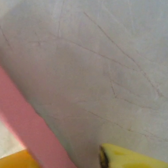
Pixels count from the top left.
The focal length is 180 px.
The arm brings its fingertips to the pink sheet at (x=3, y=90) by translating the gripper 3.2cm to the left, 3.6cm up and 0.1cm forward.
